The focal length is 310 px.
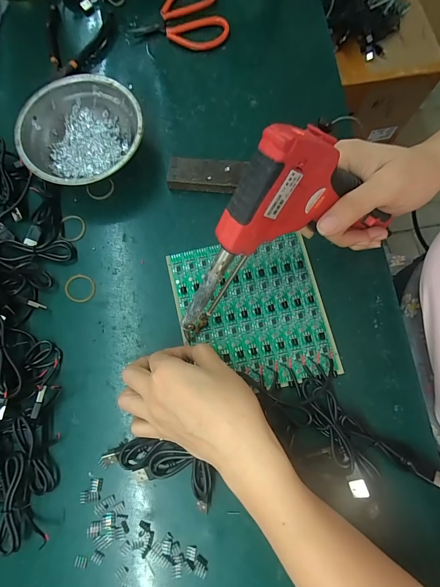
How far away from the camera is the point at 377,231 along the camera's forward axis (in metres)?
0.272

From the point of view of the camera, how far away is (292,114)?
432mm

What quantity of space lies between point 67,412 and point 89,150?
0.274 m

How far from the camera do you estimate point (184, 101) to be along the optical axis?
14.95 inches

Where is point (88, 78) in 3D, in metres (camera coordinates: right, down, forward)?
(-0.139, -0.224, 0.341)

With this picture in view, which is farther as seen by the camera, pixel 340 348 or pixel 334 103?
pixel 334 103

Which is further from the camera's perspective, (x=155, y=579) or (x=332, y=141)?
(x=155, y=579)

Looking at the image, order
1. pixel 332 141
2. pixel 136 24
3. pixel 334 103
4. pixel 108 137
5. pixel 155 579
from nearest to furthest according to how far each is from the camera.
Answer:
1. pixel 332 141
2. pixel 155 579
3. pixel 108 137
4. pixel 136 24
5. pixel 334 103

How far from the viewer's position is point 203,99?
0.378m

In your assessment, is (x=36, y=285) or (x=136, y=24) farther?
(x=136, y=24)

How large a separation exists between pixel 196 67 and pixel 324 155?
10.81 inches

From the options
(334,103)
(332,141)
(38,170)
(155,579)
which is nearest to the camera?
(332,141)

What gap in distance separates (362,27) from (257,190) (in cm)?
83.6

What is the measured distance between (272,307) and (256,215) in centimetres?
12.2

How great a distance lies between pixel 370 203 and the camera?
232mm

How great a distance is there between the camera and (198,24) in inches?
15.71

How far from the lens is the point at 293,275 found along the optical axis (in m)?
0.324

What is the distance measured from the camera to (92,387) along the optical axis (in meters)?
0.289

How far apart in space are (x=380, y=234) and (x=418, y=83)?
772mm

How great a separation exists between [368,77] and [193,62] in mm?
588

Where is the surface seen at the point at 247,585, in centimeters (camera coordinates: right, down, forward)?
(2.3, 24.6, 24.4)

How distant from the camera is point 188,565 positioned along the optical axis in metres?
0.247

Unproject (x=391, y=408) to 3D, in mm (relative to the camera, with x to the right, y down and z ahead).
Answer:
(158, 108, 290)
